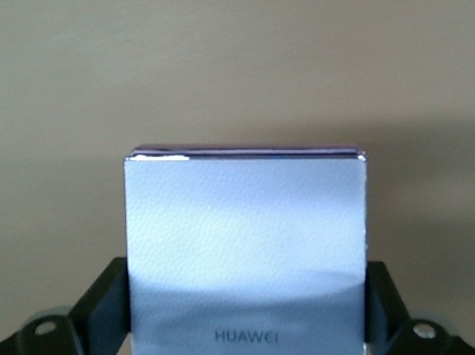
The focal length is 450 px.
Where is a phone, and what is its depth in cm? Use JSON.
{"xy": [248, 236], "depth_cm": 13.8}
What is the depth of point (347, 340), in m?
0.138
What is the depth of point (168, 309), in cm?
13.9
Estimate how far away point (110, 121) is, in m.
0.232
